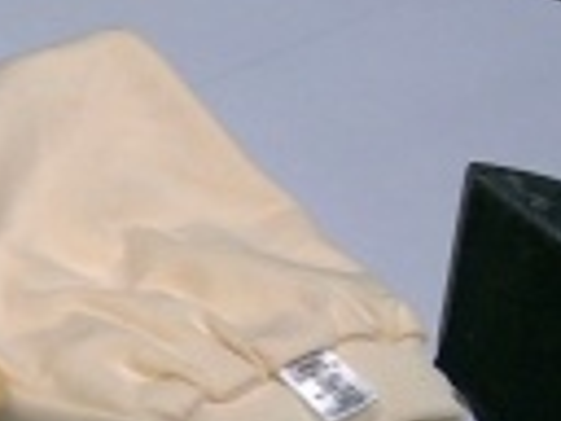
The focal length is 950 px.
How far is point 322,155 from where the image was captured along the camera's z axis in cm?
41.3

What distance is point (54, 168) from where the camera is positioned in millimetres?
311

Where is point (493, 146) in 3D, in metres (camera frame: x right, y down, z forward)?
(0.090, -0.027, 0.443)

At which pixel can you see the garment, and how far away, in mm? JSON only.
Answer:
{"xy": [98, 296], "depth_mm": 262}

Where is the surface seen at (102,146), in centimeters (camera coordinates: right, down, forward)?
(-6.2, -2.2, 32.7)

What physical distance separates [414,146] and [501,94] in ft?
0.24

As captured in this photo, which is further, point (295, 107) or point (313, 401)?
point (295, 107)

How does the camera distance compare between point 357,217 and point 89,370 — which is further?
point 357,217

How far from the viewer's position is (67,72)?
34.0 cm

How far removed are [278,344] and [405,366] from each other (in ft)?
0.13

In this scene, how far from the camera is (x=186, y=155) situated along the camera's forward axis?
1.107 feet

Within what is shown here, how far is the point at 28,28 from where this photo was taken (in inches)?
17.97

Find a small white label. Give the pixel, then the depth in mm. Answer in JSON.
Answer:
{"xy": [326, 383], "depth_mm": 256}

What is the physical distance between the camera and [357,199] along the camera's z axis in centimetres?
39.2

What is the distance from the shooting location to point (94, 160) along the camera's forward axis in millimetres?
321

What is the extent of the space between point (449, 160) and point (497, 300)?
327 mm

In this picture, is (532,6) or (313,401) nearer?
(313,401)

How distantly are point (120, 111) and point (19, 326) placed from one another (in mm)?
113

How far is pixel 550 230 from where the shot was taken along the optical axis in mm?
99
